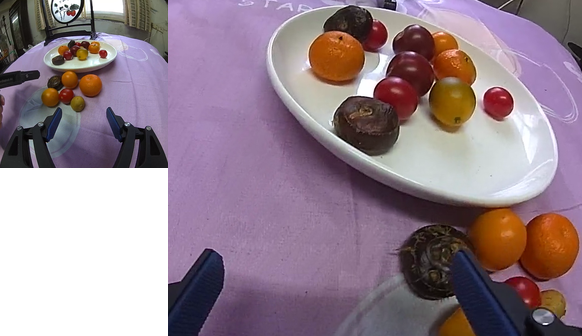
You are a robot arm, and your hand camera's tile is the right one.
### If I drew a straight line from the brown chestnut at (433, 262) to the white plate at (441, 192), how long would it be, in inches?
1.4 in

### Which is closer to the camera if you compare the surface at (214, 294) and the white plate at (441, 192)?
the surface at (214, 294)

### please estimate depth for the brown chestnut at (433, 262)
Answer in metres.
0.152 m

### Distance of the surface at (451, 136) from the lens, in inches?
9.6 in

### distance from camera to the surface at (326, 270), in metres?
0.153 m

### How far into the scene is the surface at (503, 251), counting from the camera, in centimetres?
16.2 cm

